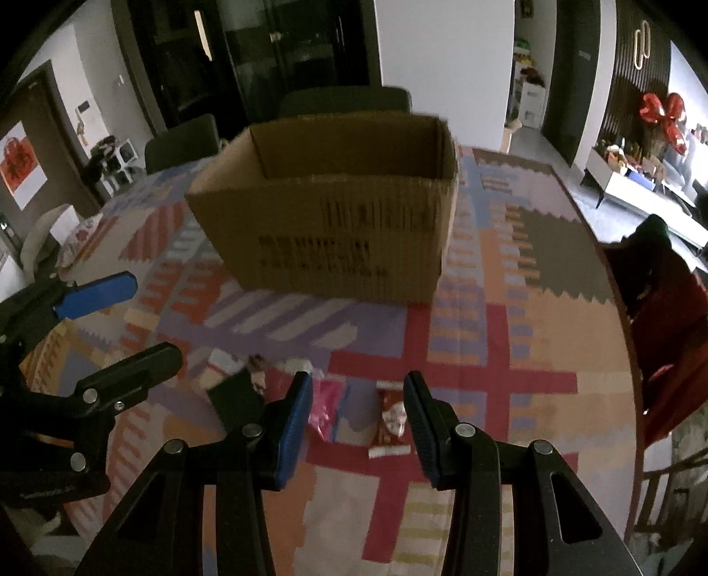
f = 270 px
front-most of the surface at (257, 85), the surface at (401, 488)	The surface at (401, 488)
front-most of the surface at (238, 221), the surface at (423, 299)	The surface at (238, 221)
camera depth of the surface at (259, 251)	251 mm
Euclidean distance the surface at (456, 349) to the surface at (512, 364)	62 mm
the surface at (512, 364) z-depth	238 mm
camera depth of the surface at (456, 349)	255 mm
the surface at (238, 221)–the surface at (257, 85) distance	1541 mm
